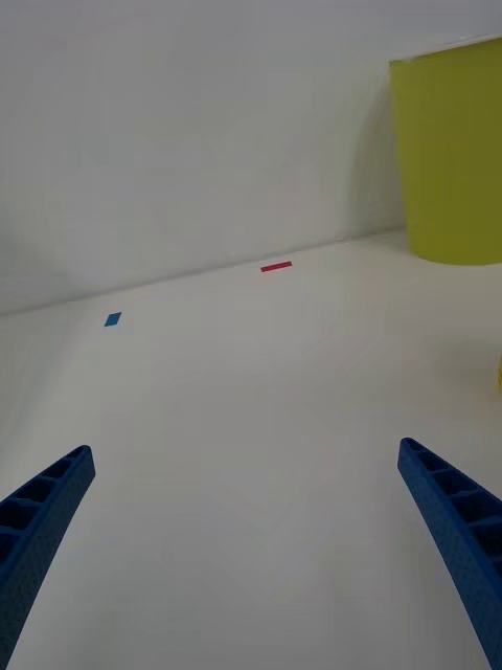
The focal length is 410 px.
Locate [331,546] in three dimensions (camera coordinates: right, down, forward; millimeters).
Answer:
(47, 121, 237)

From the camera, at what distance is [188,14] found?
0.469m

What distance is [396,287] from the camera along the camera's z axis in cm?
48.6

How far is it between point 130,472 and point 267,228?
41.6 cm

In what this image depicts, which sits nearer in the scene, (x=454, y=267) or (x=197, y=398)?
(x=197, y=398)

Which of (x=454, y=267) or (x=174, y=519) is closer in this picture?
(x=174, y=519)

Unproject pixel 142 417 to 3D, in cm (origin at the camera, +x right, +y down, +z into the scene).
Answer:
(-10.0, 7.5, 38.5)

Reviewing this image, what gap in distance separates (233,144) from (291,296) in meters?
0.222

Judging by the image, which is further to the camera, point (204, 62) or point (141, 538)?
point (204, 62)

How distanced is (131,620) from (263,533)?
0.086 meters

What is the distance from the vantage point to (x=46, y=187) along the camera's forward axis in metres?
0.561

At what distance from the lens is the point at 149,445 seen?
0.348 meters

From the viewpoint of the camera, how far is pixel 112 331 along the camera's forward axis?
0.549 meters

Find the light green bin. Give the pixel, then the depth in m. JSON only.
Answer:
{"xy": [449, 157], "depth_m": 0.437}

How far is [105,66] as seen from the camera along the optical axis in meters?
0.488

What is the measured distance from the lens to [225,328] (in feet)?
1.612

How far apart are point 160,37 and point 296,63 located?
166mm

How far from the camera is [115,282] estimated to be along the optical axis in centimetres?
64.7
